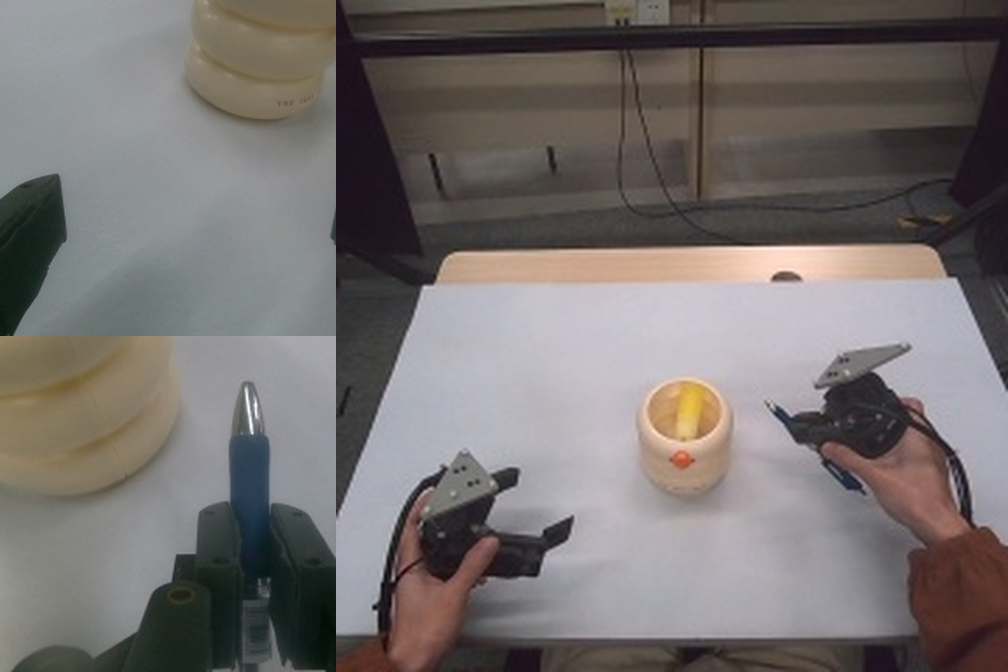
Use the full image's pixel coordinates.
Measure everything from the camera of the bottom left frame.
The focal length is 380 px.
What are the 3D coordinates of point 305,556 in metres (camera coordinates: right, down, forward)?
(0.028, 0.011, 0.075)

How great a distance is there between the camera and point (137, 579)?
0.538ft

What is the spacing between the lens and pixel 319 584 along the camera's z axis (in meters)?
0.071

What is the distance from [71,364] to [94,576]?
87 mm

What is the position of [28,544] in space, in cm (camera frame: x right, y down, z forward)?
(-6.1, 1.8, 17.8)

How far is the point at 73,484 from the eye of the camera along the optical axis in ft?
0.556

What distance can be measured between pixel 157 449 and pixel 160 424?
0.012m

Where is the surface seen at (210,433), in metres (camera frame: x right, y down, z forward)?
(0.022, -0.036, 0.194)

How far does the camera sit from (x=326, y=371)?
20.3 centimetres

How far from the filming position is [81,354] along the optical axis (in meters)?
0.119

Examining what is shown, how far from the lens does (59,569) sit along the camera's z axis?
17.1cm

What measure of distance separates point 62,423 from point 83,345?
0.031 meters

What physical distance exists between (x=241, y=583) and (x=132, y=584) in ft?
0.313

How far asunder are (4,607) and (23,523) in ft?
0.125

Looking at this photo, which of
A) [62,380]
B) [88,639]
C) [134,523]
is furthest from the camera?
[134,523]

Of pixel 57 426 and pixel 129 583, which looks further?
pixel 129 583

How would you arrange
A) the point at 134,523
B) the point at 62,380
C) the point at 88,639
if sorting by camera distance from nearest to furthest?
1. the point at 62,380
2. the point at 88,639
3. the point at 134,523

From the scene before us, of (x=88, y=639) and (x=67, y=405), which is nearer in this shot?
(x=67, y=405)

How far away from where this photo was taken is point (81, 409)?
0.448 feet

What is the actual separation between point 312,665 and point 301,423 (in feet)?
0.474

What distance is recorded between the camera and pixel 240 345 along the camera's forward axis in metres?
0.220

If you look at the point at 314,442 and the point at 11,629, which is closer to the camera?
the point at 11,629

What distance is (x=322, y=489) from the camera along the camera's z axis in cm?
17.2
